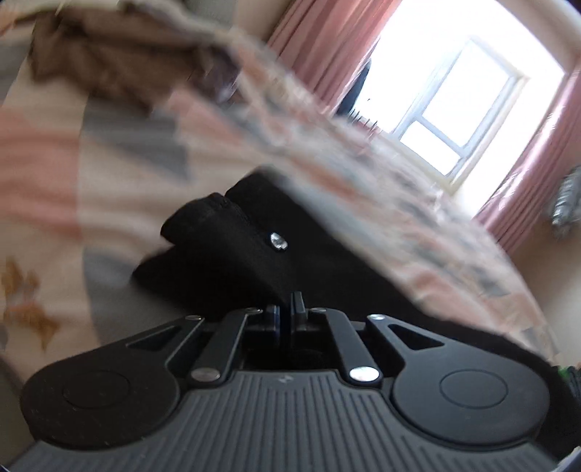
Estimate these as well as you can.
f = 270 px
Camera-wise, point (195, 44) or point (463, 151), which is closer?
A) point (463, 151)
B) point (195, 44)
B)
Distance of point (470, 34) from the lens?
A) 3.38 meters
B) 6.39 meters
C) 0.95 meters
D) 1.79 meters
D)
Depth to point (415, 109), please.
A) 1.52 meters
B) 5.87 meters
C) 2.39 meters
D) 3.75 meters
C)
Does the gap between the lens and point (409, 211) exceed 0.4 meters?
A) Yes
B) No
A)
Please tell me whether point (446, 252) or point (468, 191) is farther from the camera.
A) point (468, 191)
B) point (446, 252)
A)
what's the real distance point (470, 34) to point (446, 252)
A) 12.16 meters
B) 24.73 meters
C) 2.94 meters
D) 5.98 meters
C)
